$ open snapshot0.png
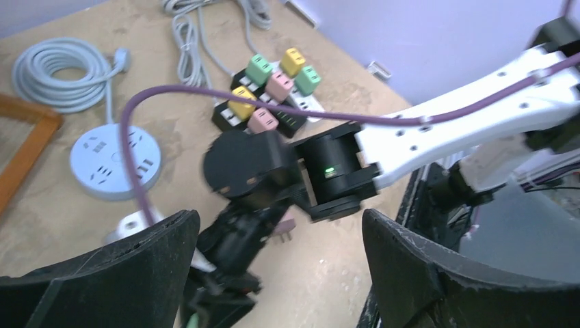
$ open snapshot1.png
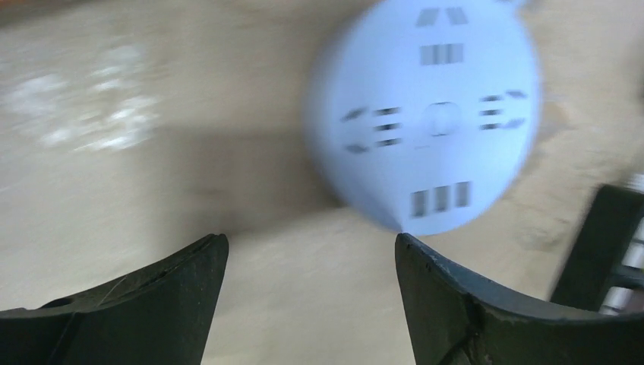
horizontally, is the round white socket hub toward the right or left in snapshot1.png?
right
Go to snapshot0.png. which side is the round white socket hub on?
left
